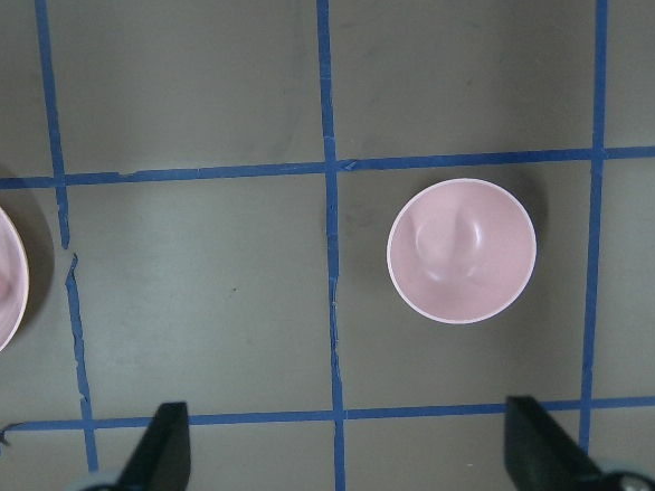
How far is the bowl @ (x=462, y=252) from my fingertips? Roughly is fine. If it isn't there, say 'skip'. Answer: 332 mm
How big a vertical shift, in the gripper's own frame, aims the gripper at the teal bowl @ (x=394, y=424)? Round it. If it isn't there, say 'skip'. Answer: skip
